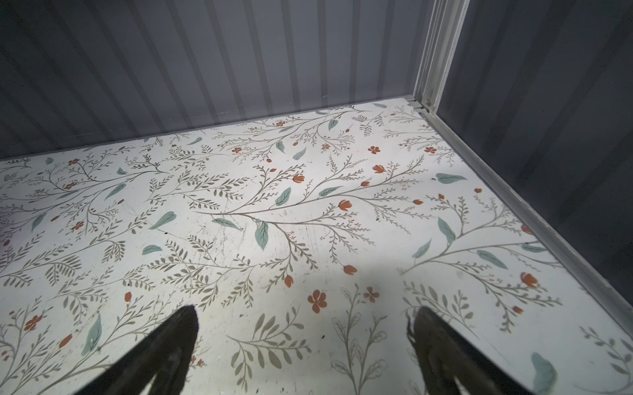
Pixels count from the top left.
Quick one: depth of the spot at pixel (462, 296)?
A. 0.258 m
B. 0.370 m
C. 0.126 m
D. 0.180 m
D
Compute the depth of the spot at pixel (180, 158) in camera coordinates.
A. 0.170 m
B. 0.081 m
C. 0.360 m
C
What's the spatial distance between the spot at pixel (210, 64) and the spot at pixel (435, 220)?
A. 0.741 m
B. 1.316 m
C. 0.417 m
C
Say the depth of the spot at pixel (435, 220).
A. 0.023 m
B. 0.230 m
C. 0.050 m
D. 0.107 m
B
